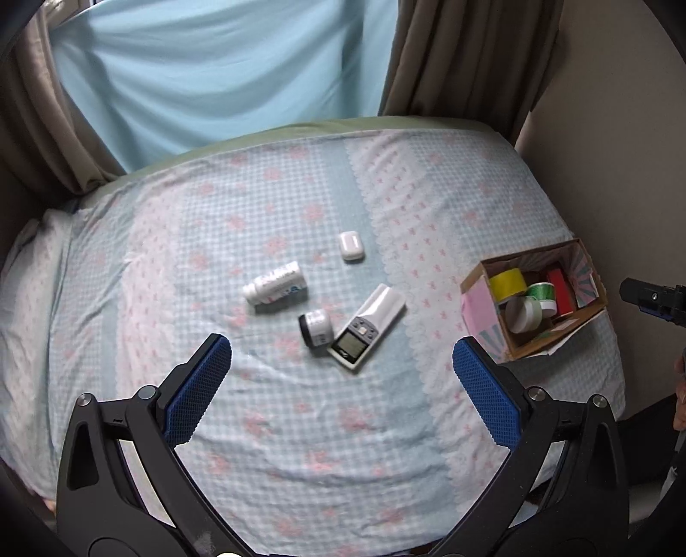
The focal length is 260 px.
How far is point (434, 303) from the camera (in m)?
0.46
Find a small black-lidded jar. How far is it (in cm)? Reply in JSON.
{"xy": [316, 328], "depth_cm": 39.2}
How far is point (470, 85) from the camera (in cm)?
69.3
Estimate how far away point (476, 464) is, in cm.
30.6
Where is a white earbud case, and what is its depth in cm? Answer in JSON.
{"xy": [351, 245], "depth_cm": 49.9}
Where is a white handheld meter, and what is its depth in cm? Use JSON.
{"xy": [368, 326], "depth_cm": 42.8}
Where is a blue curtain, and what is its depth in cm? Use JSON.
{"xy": [215, 64], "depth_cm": 61.8}
